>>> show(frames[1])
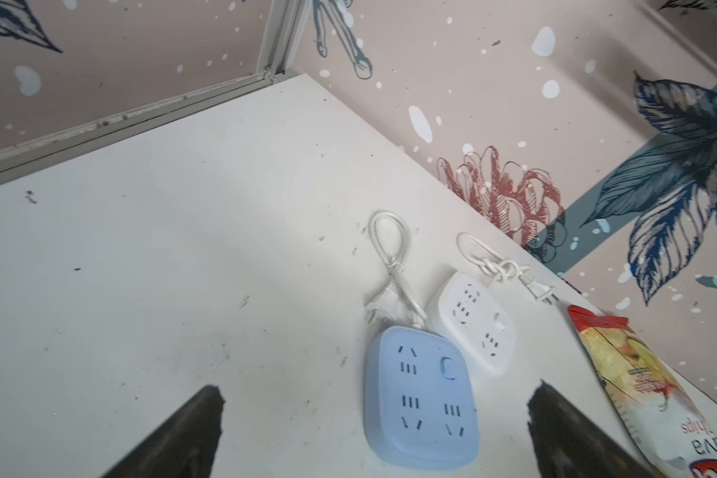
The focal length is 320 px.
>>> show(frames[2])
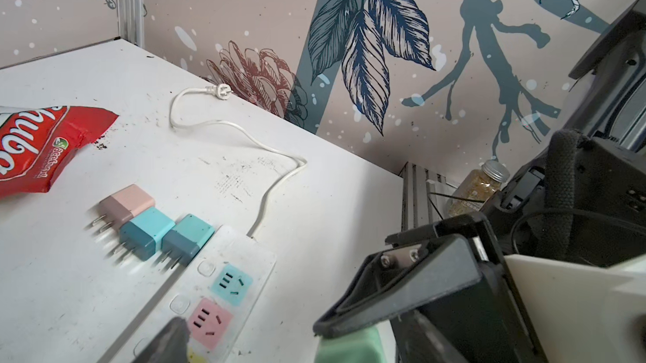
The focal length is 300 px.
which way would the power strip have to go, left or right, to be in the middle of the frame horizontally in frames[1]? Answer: left
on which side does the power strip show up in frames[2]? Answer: left
